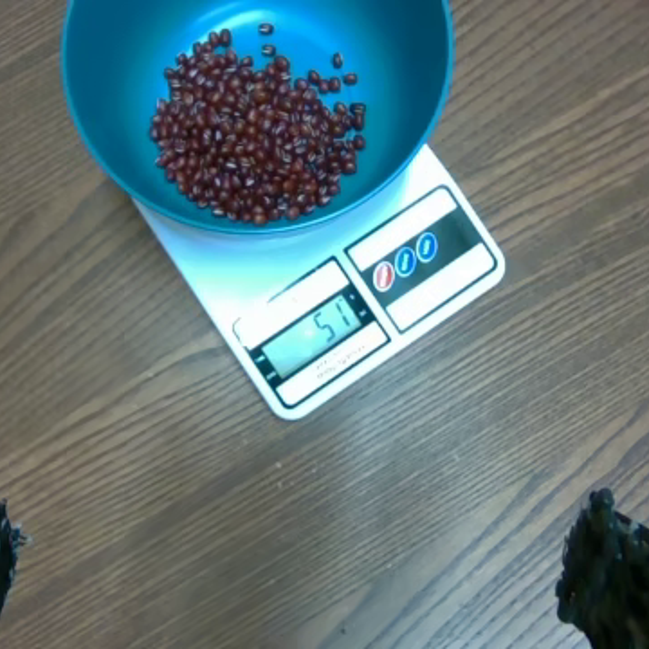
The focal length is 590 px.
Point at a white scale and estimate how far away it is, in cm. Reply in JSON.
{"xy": [323, 296], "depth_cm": 31.6}
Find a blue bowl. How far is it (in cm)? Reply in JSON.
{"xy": [392, 35], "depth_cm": 29.2}
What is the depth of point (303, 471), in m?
0.322
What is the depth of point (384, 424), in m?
0.325
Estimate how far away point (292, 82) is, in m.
0.308
